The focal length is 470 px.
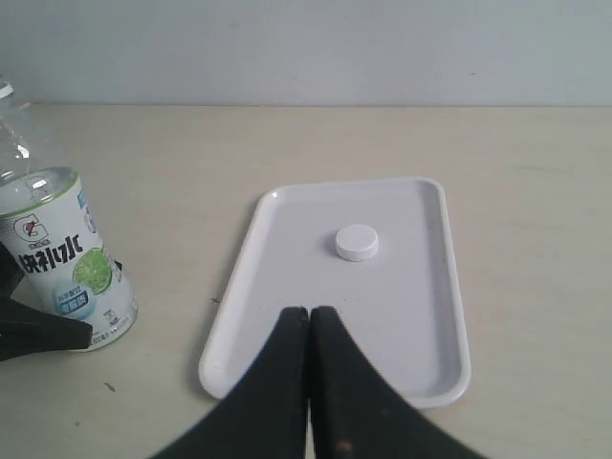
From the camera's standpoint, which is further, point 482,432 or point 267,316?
point 267,316

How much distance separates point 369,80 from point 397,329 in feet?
1.312

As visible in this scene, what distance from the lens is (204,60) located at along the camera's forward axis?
0.730 metres

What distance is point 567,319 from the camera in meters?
0.353

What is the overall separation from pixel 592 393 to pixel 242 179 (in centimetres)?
41.5

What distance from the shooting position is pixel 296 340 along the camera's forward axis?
0.317ft

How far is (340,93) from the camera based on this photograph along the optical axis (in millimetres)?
687

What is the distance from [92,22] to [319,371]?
818 millimetres

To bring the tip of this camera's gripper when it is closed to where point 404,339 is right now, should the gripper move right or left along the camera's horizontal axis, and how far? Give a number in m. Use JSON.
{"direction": "right", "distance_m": 0.074}

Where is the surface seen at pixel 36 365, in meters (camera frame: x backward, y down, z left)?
(-0.405, 0.132, 0.227)

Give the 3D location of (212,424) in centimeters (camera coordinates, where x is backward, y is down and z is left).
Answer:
(-6.9, 3.1, 1.3)

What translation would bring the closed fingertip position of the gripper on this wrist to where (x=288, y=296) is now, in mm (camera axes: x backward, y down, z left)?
(-293, 42, 16)

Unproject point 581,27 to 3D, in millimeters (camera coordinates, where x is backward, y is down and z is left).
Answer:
(-527, -204, -308)

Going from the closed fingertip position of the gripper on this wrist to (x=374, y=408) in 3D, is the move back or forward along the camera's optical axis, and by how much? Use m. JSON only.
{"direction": "back", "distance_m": 0.047}

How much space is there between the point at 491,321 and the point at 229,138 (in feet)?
1.466

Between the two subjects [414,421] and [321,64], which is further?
[321,64]

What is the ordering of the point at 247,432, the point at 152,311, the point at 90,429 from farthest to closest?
the point at 152,311 > the point at 90,429 > the point at 247,432

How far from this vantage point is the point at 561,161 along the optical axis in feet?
1.663

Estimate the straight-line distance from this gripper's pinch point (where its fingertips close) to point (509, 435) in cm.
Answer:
24.0

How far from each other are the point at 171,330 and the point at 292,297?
108mm

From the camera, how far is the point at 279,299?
16.28 inches

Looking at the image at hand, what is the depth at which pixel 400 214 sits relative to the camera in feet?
1.554

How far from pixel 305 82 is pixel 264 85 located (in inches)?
2.71

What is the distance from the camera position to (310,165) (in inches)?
22.99

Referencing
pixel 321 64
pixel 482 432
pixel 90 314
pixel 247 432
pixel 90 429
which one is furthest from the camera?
pixel 321 64

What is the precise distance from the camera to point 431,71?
619 mm

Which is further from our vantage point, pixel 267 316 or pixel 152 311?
pixel 152 311
